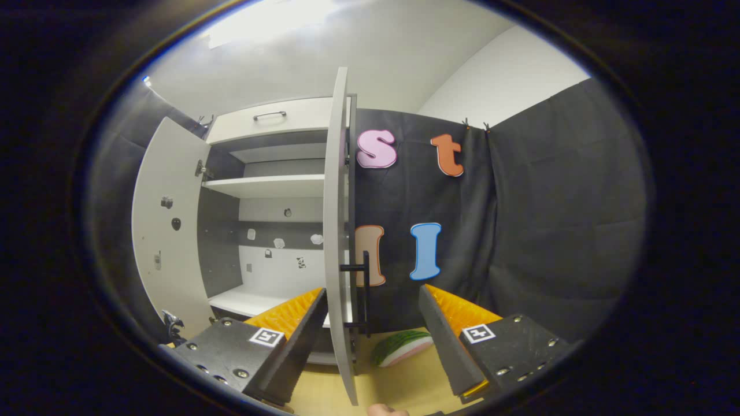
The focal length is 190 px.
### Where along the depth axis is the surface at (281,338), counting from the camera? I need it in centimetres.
6.6cm from the camera.

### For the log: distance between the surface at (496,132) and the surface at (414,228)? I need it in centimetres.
It comes to 78.7cm.

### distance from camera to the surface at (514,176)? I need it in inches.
26.8in or so.

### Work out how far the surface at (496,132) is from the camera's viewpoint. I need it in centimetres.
Close to 77.1cm.

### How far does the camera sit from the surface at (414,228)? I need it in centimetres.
Estimated at 79.5cm.

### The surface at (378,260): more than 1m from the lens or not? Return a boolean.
false

